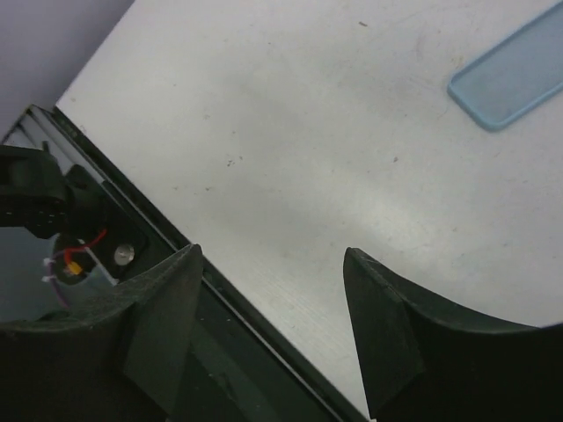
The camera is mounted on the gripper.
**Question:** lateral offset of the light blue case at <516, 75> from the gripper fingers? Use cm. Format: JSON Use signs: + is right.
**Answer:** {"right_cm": 24.3}

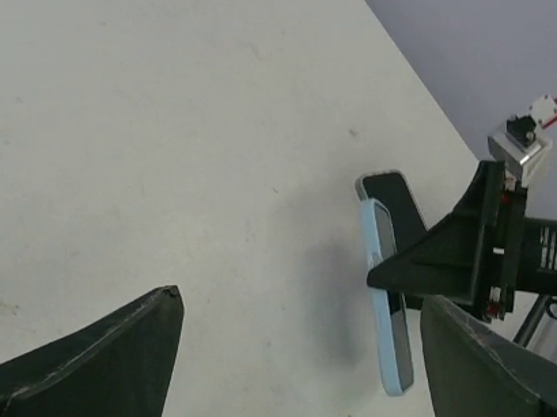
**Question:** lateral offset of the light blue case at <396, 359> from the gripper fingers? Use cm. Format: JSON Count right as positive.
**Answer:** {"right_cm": 6.1}

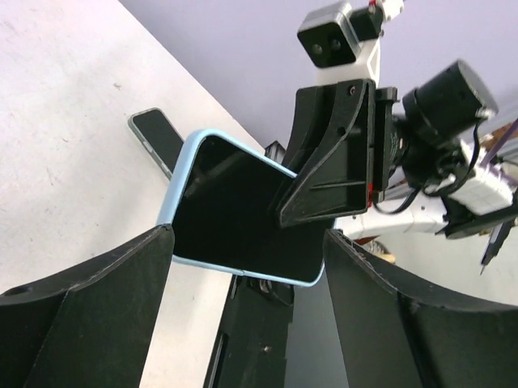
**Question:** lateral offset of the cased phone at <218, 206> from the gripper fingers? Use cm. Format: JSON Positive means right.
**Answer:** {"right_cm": -1.7}

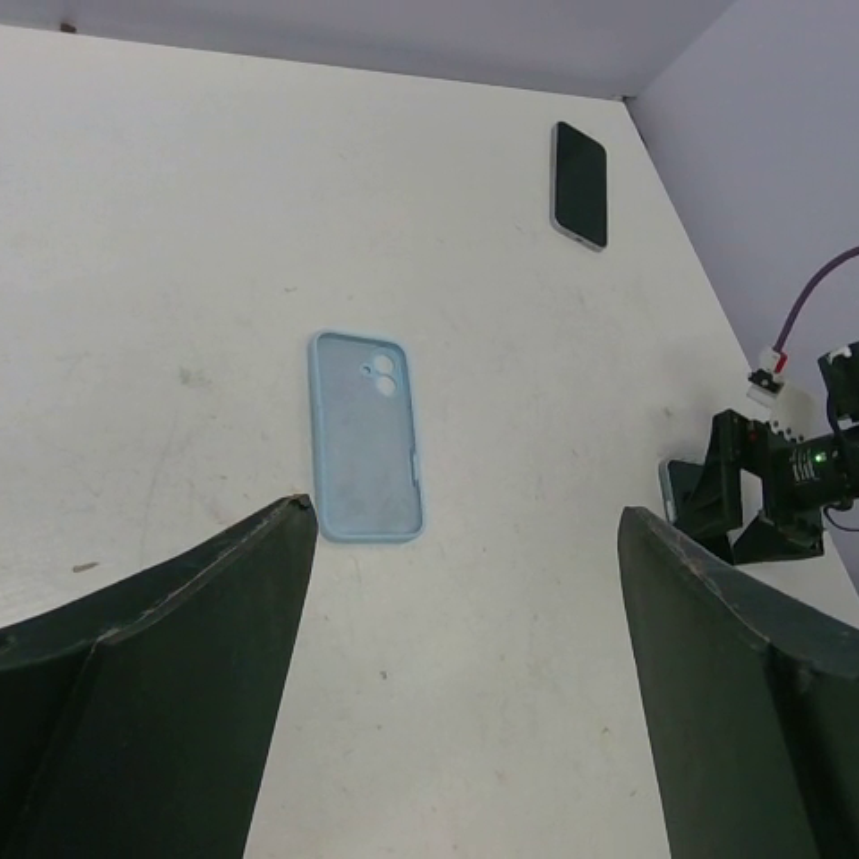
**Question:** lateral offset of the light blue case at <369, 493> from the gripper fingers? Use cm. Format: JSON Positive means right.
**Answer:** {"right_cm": -7.8}

